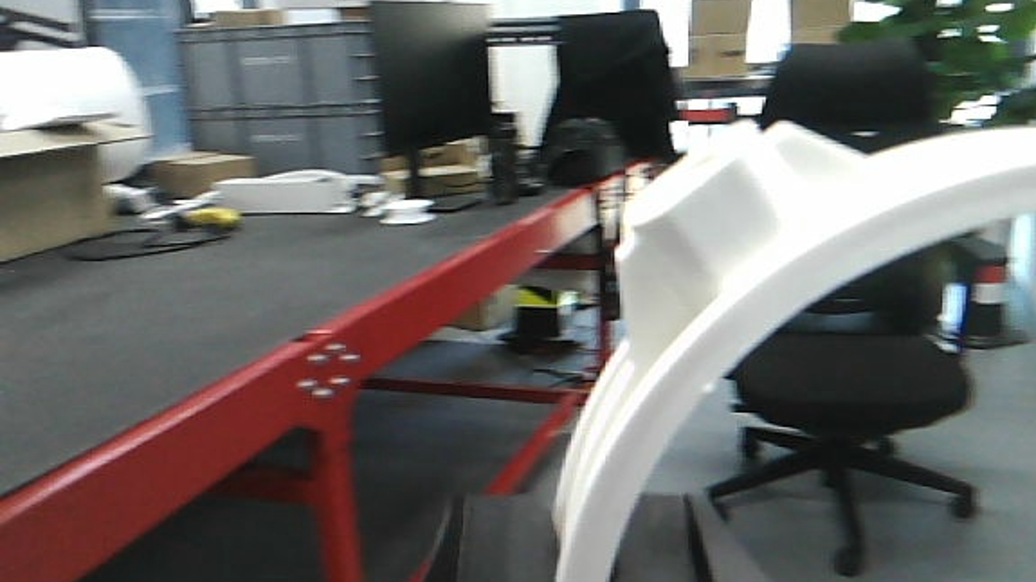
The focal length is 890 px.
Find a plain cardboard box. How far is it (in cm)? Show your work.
Location: (54, 204)
Endpoints: (71, 127), (71, 240)
Span in pixels = 240 − 127 = 113 px
Physical span ≈ 22.8 cm
Depth = focal length × physical span ÷ span in pixels = 890 × 22.8 ÷ 113 = 179.6 cm
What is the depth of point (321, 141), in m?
2.427
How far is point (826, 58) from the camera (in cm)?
210.6
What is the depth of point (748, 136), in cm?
9.7
